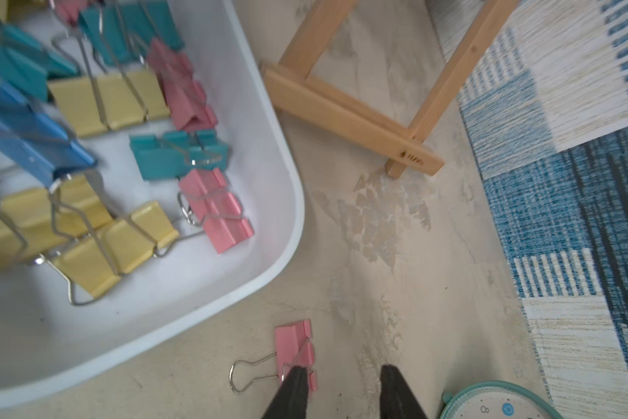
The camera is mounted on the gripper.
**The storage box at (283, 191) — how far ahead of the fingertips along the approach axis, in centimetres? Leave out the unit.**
10.3

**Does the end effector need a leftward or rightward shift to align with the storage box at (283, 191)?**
left

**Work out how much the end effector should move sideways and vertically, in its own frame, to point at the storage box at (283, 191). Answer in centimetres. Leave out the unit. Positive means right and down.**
[-4.2, -3.3]

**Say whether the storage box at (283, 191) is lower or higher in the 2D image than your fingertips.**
higher

